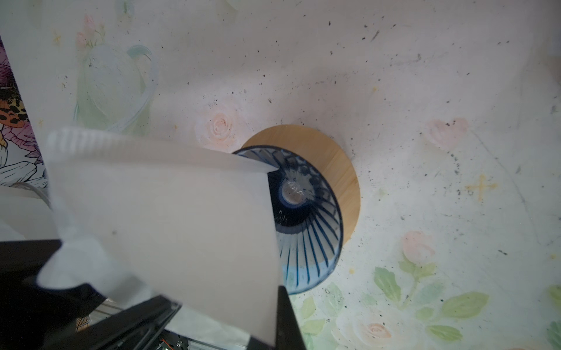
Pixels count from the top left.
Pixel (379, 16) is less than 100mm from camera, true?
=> no
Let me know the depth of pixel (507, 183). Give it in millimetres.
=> 203mm
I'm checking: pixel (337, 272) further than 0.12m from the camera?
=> yes
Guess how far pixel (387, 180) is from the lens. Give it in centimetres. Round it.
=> 24cm
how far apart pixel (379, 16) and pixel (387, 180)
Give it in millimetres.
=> 167mm
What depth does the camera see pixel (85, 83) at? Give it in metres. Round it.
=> 0.38m
